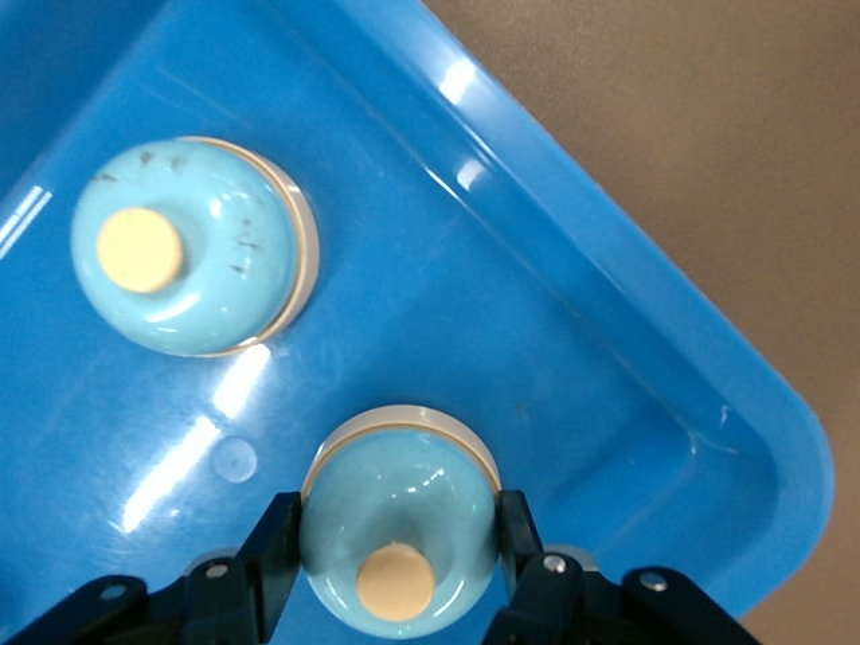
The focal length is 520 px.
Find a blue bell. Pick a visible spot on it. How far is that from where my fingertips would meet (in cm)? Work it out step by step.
Where the fingertips would meet: pixel (398, 513), depth ≈ 16.4 cm
Blue bell: pixel (398, 535), depth ≈ 12.9 cm
Forward = object depth − fingertip depth = 12.9 − 16.4 = -3.5 cm
Right of the fingertips ≈ 0.2 cm
Down from the fingertips ≈ -0.7 cm
Total distance = √(forward² + right² + down²) = √((-3.5)² + 0.2² + (-0.7)²) = 3.6 cm
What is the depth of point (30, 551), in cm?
18.1
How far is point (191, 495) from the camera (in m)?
0.176
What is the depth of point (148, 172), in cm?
12.6
